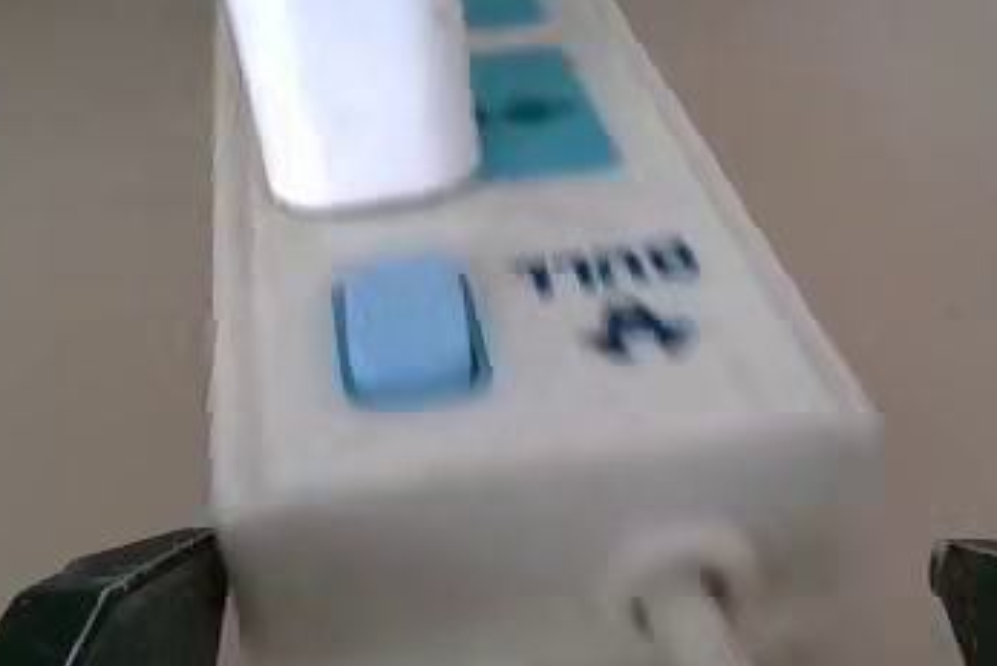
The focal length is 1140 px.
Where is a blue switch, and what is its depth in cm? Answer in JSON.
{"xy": [399, 333], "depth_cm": 10.2}
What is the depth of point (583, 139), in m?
0.132
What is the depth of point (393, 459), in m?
0.093
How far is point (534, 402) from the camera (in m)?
0.101
